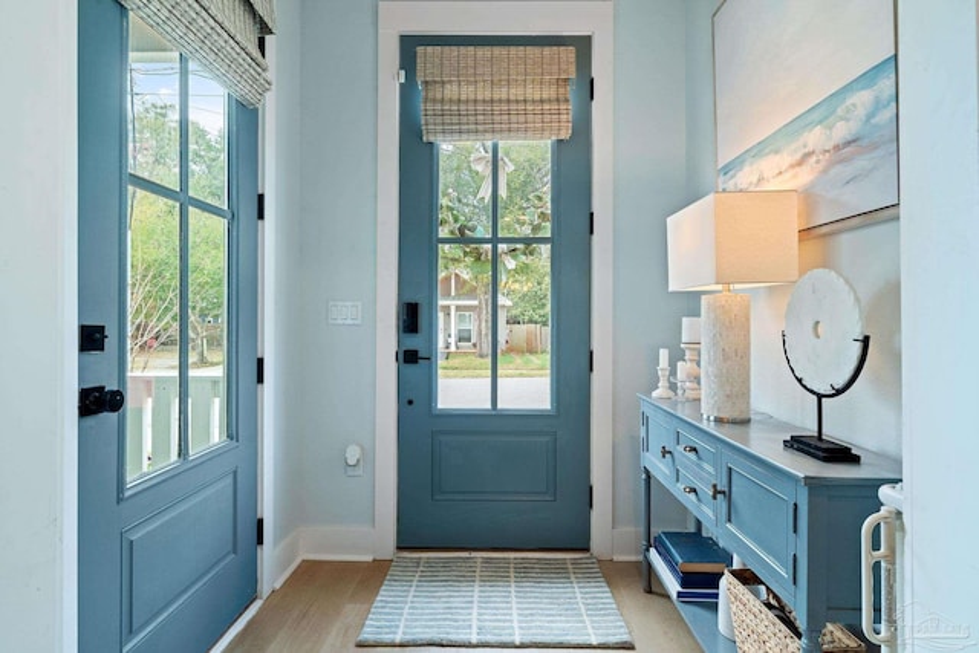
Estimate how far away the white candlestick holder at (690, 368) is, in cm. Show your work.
Endpoints: (691, 343), (692, 400)
Real size ≈ 23.1 cm
Apparent size = √((692 − 691)² + (400 − 343)²) = 57 px
Focal length ≈ 560 px
Depth = focal length × real size ÷ apparent size = 560 × 23.1 ÷ 57 = 226.9 cm
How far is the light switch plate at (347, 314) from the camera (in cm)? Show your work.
Endpoints: (327, 313), (361, 313)
Real size ≈ 16.4 cm
Apparent size = 361 − 327 = 34 px
Depth = focal length × real size ÷ apparent size = 560 × 16.4 ÷ 34 = 270.1 cm
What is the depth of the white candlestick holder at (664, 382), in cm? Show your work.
Endpoints: (663, 367), (663, 399)
Real size ≈ 13.0 cm
Apparent size = 399 − 367 = 32 px
Depth = focal length × real size ÷ apparent size = 560 × 13.0 ÷ 32 = 227.5 cm
